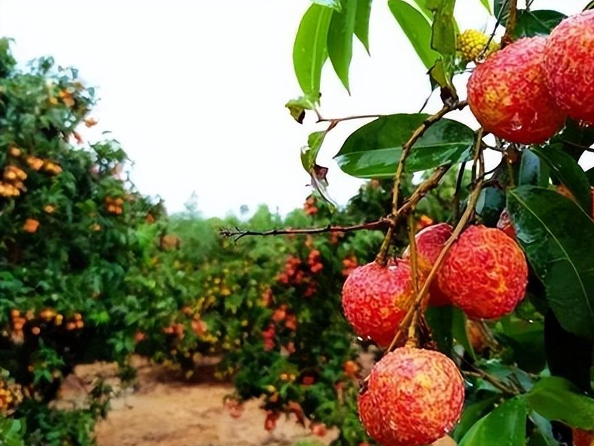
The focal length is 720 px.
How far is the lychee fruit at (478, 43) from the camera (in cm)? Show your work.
Endpoints: (456, 45), (500, 45)
Real size: about 2.3 cm
Size in pixels = 500 - 456 = 44 px
Depth = focal length * real size / size in pixels = 720 * 2.3 / 44 = 37.6 cm
